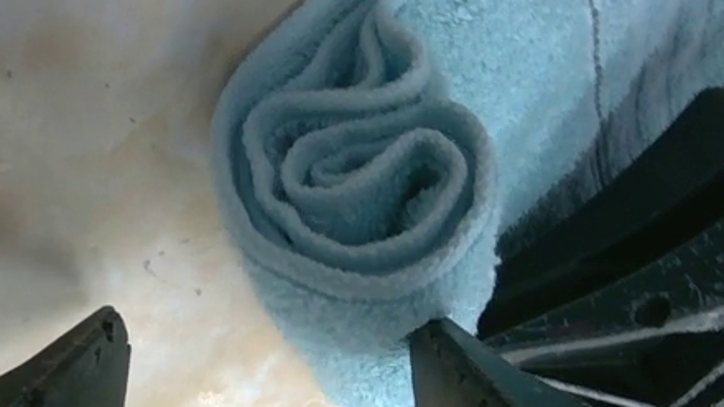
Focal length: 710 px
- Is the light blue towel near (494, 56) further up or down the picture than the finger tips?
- up
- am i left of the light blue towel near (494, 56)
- yep
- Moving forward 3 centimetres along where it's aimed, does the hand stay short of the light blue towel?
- yep
